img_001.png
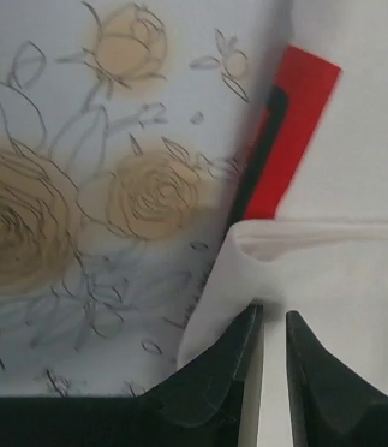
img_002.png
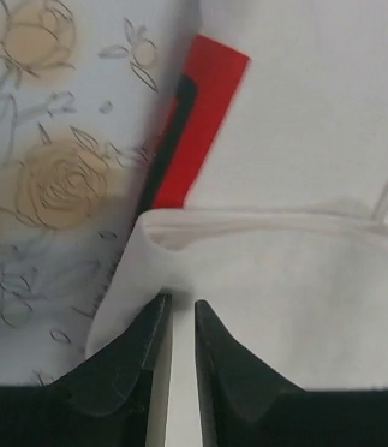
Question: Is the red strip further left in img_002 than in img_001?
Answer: yes

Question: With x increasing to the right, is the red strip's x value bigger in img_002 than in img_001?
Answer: no

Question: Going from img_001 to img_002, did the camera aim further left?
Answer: no

